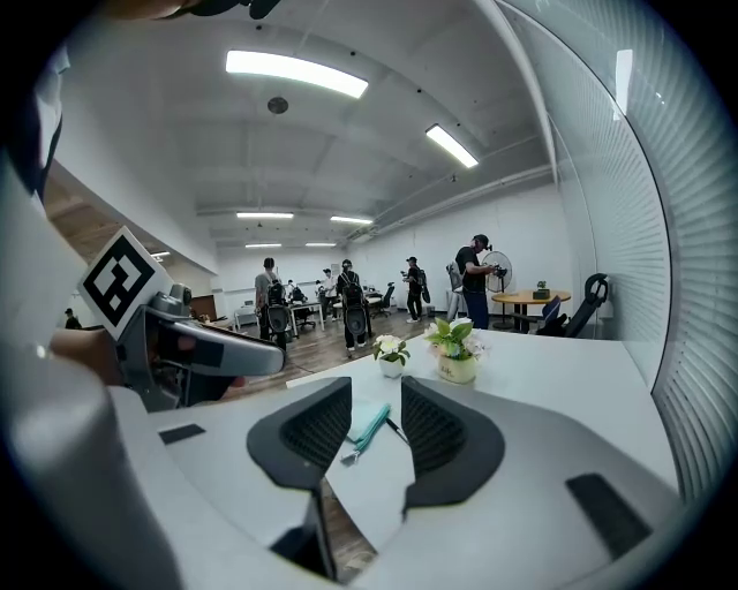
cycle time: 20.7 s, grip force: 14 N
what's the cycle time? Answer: 20.7 s
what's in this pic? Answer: A wide fisheye view past dark gripper jaws, showing a white table with flower pots and a teal item, and people standing in a large room behind it.
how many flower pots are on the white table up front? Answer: There are two flower pots on the white table.
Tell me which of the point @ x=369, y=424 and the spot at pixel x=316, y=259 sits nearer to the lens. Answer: point @ x=369, y=424
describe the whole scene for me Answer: It's a large indoor workspace with white walls, a wood-look floor and long ceiling lights. People stand around in the background, some wearing backpack-like gear, near desks, chairs and a big fan. In front is a white table next to a ribbed glass-like partition, with another hand-held device bearing a black and white square marker on the left.
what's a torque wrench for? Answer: It tightens a bolt or nut to a set torque.
